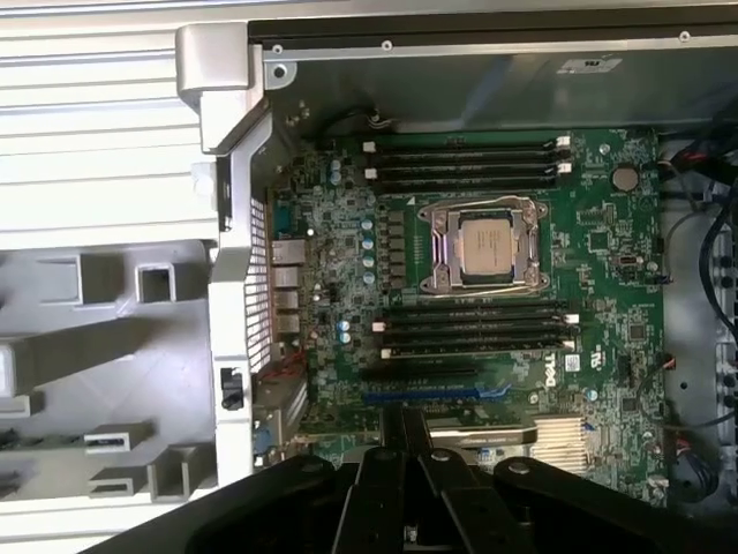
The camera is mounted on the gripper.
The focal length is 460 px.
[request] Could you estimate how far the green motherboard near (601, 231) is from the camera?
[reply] About 35.5 cm.
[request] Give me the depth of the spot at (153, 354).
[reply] About 37.3 cm.
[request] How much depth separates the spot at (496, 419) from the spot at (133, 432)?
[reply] About 5.9 cm.
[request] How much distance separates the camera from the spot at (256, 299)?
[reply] About 28.3 cm.
